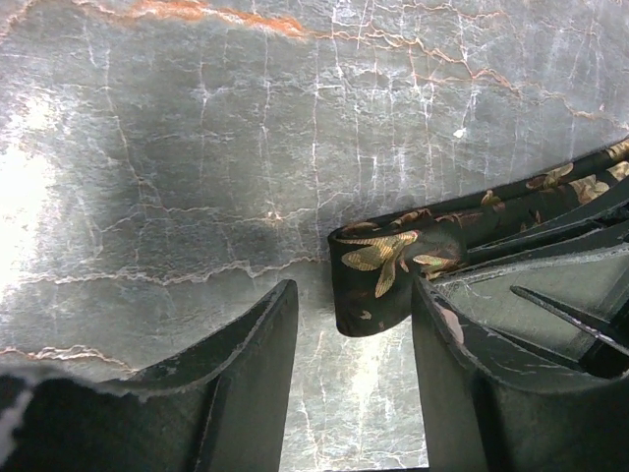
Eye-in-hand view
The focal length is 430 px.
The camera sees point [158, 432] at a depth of 5 cm.
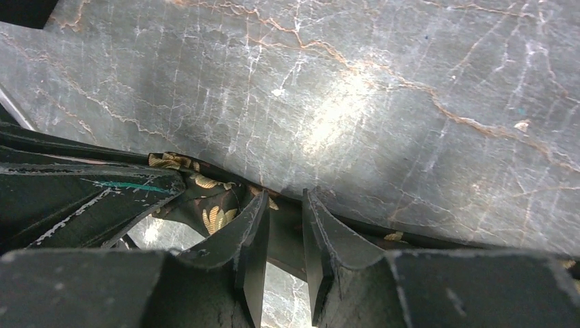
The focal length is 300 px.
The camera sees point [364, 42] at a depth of 13 cm.
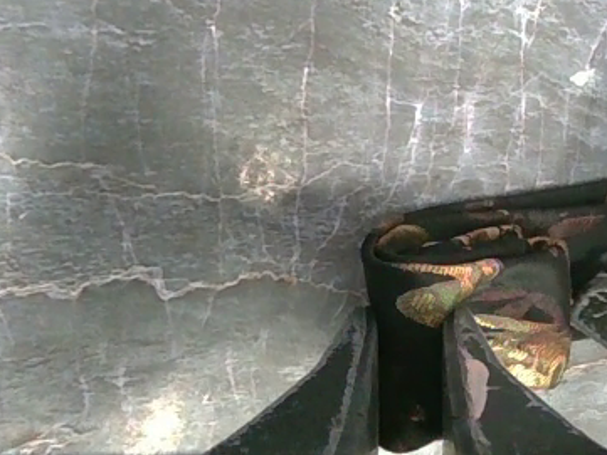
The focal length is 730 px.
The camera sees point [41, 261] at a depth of 14 cm.
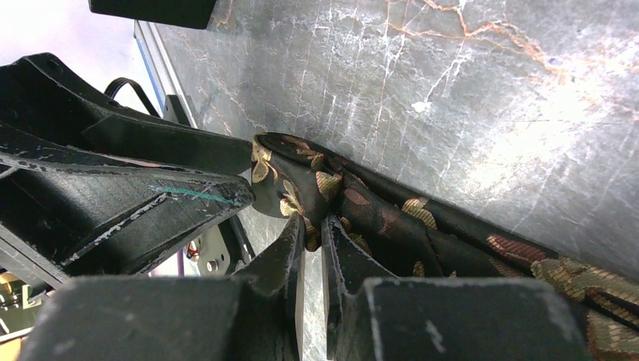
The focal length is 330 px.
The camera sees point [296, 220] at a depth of 13 cm.
